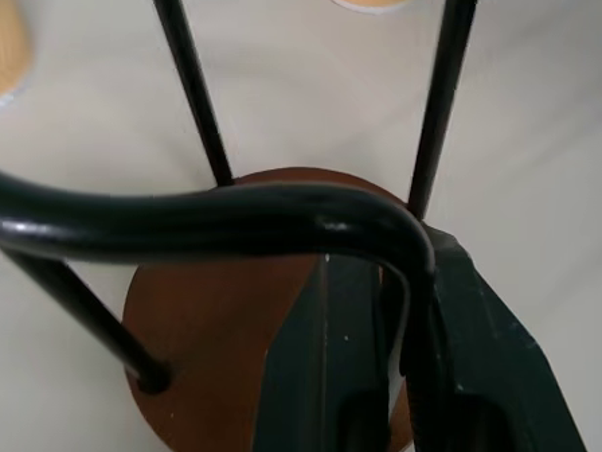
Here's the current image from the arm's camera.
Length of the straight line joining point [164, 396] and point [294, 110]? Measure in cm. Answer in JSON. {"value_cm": 12.6}
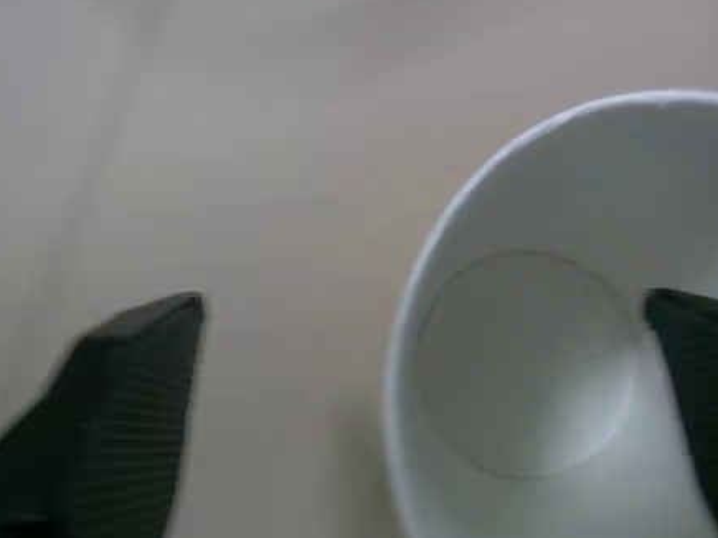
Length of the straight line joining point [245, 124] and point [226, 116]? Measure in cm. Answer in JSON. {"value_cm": 0.5}
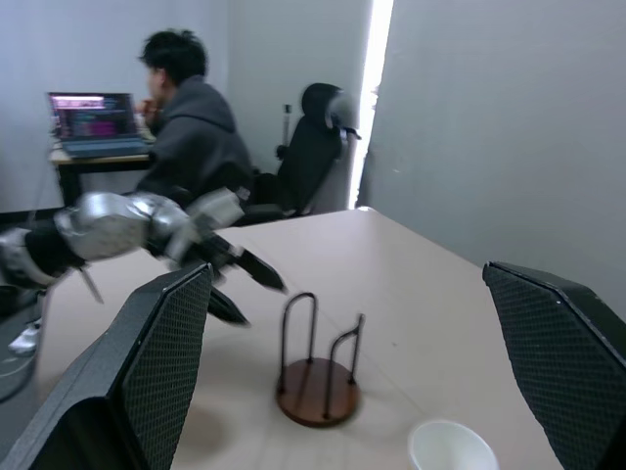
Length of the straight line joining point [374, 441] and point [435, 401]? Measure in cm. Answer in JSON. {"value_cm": 10.0}
